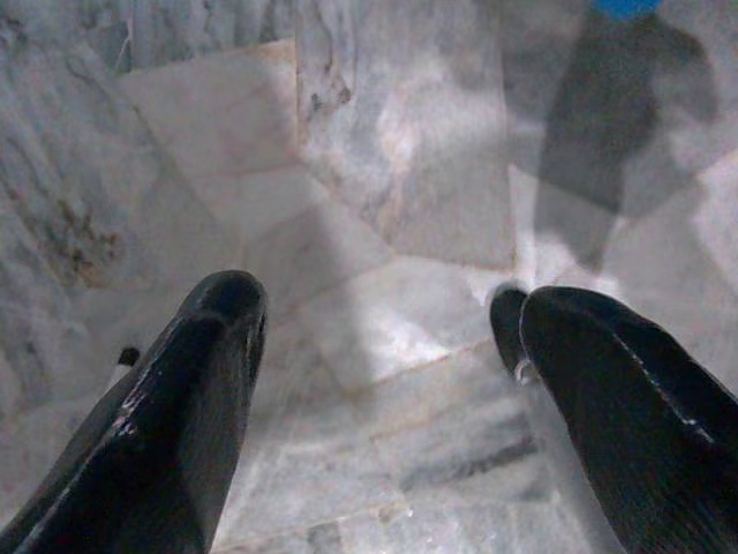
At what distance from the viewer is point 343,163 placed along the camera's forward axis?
26.55 inches

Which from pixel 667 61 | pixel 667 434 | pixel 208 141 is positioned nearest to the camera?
pixel 667 434

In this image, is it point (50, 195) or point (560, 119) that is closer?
point (560, 119)

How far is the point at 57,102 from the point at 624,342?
0.997 m

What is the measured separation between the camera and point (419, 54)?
65.3 cm

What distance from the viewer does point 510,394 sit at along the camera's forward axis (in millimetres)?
612

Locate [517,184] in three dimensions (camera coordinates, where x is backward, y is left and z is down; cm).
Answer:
(-61.8, -19.6, -12.6)

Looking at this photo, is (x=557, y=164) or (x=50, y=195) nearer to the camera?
(x=557, y=164)

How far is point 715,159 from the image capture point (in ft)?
1.883

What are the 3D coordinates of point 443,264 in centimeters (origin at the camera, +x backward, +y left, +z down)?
(-63.6, -9.9, -1.8)

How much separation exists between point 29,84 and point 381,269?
2.397ft

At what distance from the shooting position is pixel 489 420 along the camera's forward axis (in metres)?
0.617

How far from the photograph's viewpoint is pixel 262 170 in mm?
704

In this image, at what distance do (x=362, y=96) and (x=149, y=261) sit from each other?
425mm

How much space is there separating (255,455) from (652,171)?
0.678 meters

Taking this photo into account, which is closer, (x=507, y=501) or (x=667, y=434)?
(x=667, y=434)

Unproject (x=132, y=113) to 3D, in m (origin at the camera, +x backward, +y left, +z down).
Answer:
(-0.766, 0.397, -0.274)

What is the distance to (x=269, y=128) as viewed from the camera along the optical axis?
704 mm

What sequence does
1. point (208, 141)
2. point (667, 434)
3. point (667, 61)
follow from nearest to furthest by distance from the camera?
point (667, 434)
point (667, 61)
point (208, 141)

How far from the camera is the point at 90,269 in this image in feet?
2.541

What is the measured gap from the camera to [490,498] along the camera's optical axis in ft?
2.021

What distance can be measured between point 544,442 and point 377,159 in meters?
0.445

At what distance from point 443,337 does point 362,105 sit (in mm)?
352
